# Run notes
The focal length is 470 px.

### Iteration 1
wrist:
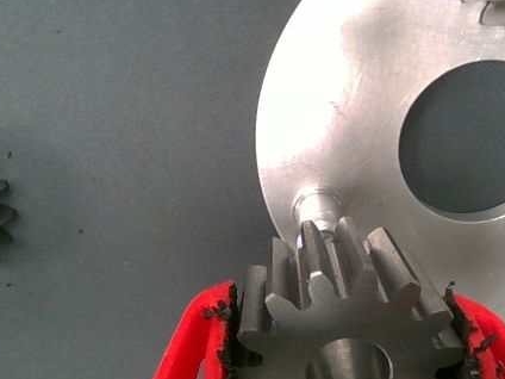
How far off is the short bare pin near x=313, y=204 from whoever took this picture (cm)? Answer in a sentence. The distance between the lens and the short bare pin near x=313, y=204 is 14.9 cm.
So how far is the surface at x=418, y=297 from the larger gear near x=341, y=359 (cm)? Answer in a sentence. In the real scene, the surface at x=418, y=297 and the larger gear near x=341, y=359 are separated by 2.2 cm, point to point.

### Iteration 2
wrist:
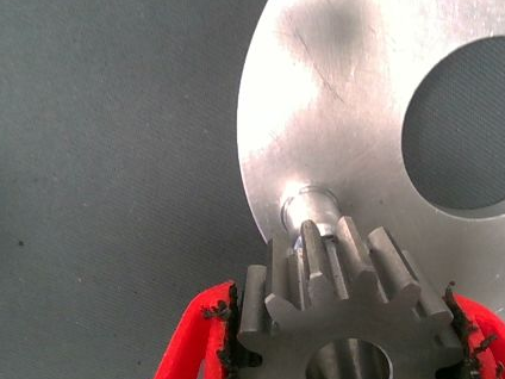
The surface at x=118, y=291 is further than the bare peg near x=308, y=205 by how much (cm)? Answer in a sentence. With the bare peg near x=308, y=205 set to zero depth, the surface at x=118, y=291 sits at 2.5 cm.
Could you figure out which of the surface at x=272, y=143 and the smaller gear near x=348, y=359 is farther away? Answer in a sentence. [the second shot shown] Between the surface at x=272, y=143 and the smaller gear near x=348, y=359, the one lying at greater depth is the surface at x=272, y=143.
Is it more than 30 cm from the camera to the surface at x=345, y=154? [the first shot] No.
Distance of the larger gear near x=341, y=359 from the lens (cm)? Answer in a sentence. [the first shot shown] In camera coordinates, the larger gear near x=341, y=359 has a depth of 8.8 cm.
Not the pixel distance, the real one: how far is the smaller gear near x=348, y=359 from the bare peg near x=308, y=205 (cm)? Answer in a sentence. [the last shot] The smaller gear near x=348, y=359 and the bare peg near x=308, y=205 are 4.6 cm apart.
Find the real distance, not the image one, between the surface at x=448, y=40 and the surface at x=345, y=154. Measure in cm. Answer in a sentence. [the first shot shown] The surface at x=345, y=154 lies at a distance from the surface at x=448, y=40 of about 4.6 cm.
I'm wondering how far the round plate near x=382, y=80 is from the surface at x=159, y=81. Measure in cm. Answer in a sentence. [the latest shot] The vector from the surface at x=159, y=81 to the round plate near x=382, y=80 has a length of 6.0 cm.
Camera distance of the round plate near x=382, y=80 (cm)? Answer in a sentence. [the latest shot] The distance from the camera to the round plate near x=382, y=80 is 12.3 cm.
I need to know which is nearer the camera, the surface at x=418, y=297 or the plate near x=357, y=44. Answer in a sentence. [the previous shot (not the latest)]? The nearer to the camera, of the surface at x=418, y=297 and the plate near x=357, y=44, is the surface at x=418, y=297.
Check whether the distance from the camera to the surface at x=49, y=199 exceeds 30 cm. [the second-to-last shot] No.
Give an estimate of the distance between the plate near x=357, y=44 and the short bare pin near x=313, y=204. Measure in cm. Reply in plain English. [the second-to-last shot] Straight-line distance, the plate near x=357, y=44 to the short bare pin near x=313, y=204: 5.1 cm.
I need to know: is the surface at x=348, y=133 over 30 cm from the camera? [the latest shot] No.
